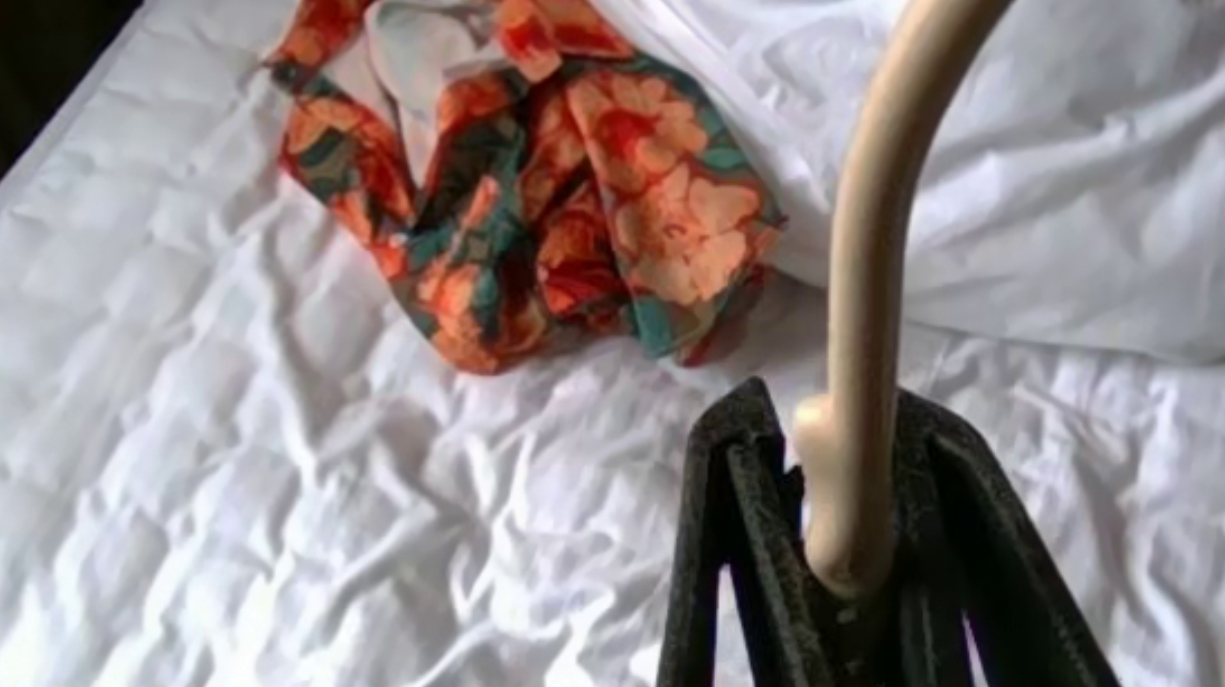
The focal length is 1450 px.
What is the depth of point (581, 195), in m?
0.900
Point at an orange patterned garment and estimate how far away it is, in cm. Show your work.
Pixel: (581, 222)
Edge pixels: (394, 297), (616, 34)
Span in pixels = √((616 - 394)² + (297 - 34)²) = 344 px
Physical span ≈ 22.9 cm
Distance from the camera = focal length × physical span / span in pixels = 1450 × 22.9 / 344 = 96.5 cm
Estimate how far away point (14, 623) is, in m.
0.845
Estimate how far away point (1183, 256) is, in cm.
86.6
